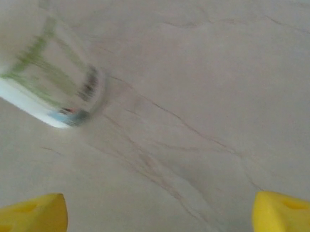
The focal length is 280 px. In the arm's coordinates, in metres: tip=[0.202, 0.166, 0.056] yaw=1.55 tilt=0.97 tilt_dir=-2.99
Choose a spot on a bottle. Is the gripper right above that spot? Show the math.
Bottle: at (7, 37)
Where the gripper would land: (182, 220)
Offset right in the image ≈ -0.050 m
Offset up in the image ≈ 0.058 m
Image right, in the arm's axes = (cos(yaw), sin(yaw)) = (cos(1.55), sin(1.55)) = (0.021, 1.000)
Image up, in the arm's axes = (-sin(yaw), cos(yaw)) = (-1.000, 0.021)
Move = offset right × image right + offset up × image up = -0.050 × (0.021, 1.000) + 0.058 × (-1.000, 0.021) = (-0.059, -0.049) m
Target = tip + move = (0.202, 0.166) + (-0.059, -0.049) = (0.143, 0.117) m
Distance to move = √((-0.059)² + (-0.049)²) = 0.077 m
Lined up (within 0.02 m)? 0.077 ≥ 0.02, so no
